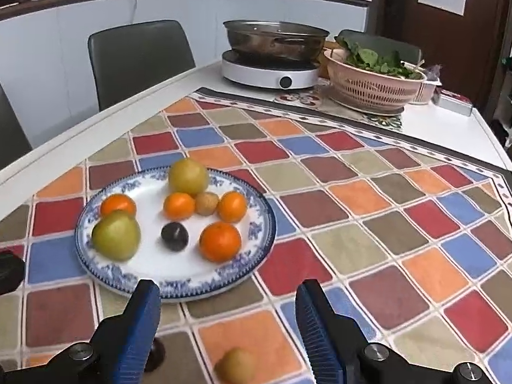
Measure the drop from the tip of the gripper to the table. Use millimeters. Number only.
137

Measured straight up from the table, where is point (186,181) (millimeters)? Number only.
33

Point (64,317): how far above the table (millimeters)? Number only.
0

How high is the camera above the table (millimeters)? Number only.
242

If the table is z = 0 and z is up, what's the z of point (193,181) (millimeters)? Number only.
33

